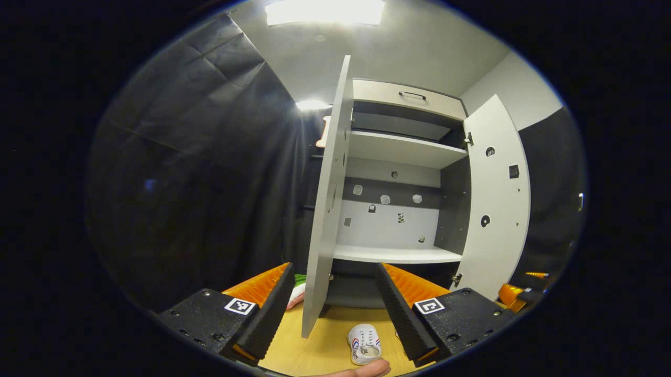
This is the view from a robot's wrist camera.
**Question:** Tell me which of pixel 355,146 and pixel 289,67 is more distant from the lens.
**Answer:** I'd go with pixel 289,67.

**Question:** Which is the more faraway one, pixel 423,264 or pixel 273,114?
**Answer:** I think pixel 273,114.

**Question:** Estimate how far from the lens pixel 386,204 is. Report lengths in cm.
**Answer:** Somewhere near 78 cm.

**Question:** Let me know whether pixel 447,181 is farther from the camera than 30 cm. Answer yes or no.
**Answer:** Yes.

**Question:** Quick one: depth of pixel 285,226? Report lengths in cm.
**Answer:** About 107 cm from the camera.

